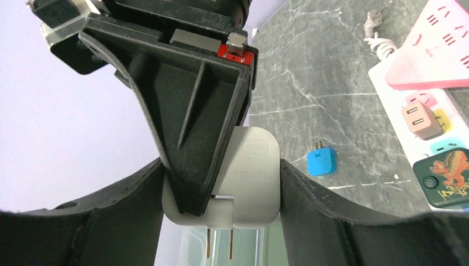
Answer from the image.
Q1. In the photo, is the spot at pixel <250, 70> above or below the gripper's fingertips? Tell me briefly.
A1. In the photo, the spot at pixel <250, 70> is above the gripper's fingertips.

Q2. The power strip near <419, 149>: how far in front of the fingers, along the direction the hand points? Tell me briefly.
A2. Still 120 millimetres.

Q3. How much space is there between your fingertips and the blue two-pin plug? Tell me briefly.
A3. roughly 410 millimetres

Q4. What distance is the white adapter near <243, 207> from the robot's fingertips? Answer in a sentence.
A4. I estimate 33 millimetres.

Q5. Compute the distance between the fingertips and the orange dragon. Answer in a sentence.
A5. It's 269 millimetres.

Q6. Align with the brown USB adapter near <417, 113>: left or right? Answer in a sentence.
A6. The answer is right.

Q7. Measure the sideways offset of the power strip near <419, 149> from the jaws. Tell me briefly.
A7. 272 millimetres right, roughly.

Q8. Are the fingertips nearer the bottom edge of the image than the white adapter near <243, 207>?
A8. No.

